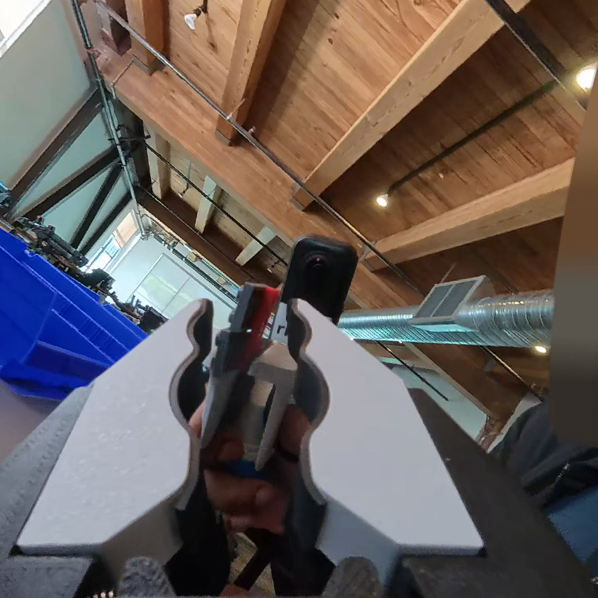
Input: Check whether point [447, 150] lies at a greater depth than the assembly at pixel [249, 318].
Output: Yes
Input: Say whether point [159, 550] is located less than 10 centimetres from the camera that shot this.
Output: Yes
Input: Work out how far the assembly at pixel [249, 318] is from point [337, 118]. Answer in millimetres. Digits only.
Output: 4401
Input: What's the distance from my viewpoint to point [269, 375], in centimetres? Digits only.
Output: 15.6
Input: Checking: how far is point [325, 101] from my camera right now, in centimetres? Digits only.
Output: 412.3
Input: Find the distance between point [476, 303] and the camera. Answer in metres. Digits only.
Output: 3.668
